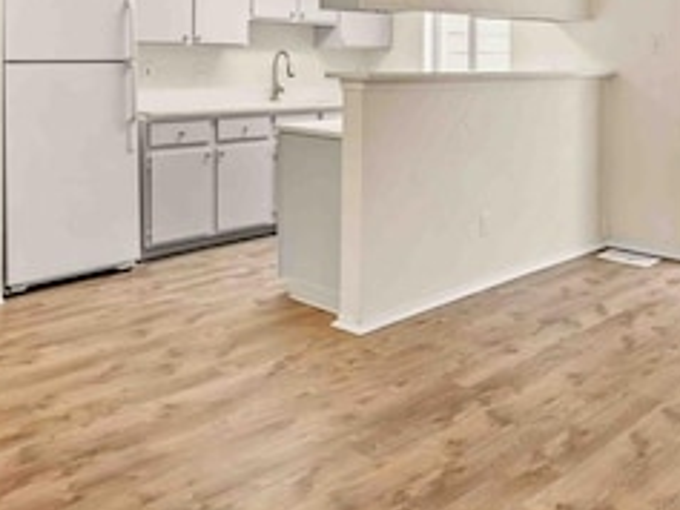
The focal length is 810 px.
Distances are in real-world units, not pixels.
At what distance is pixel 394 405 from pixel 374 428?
0.21 meters

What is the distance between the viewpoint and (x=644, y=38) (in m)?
5.05

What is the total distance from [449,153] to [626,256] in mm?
1686

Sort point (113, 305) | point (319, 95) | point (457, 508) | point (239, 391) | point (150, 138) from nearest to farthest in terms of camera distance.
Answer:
1. point (457, 508)
2. point (239, 391)
3. point (113, 305)
4. point (150, 138)
5. point (319, 95)

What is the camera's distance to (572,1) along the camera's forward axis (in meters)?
5.10

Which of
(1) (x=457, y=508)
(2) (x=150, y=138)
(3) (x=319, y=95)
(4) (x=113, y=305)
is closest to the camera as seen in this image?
(1) (x=457, y=508)

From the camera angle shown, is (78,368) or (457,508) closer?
(457,508)

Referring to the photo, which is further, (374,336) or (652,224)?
(652,224)

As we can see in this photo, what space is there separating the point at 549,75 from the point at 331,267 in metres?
1.86

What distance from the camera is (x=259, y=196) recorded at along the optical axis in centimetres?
606

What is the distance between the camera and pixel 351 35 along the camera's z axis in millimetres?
4002

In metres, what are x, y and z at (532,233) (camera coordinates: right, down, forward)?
(1.22, -0.15, 4.98)

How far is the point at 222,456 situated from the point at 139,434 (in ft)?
1.19

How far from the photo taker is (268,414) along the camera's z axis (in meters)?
3.15

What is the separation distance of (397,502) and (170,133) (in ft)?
11.7

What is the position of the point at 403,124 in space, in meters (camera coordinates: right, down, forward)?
(0.33, -0.67, 4.04)

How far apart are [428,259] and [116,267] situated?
2.03 m

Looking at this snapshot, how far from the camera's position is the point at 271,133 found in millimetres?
6048

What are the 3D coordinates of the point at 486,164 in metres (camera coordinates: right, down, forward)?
(0.86, -0.53, 4.58)

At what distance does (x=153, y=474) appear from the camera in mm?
2742

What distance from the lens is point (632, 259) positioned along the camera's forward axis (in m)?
5.16

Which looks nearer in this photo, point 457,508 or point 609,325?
point 457,508

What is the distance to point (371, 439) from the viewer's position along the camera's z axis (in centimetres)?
290
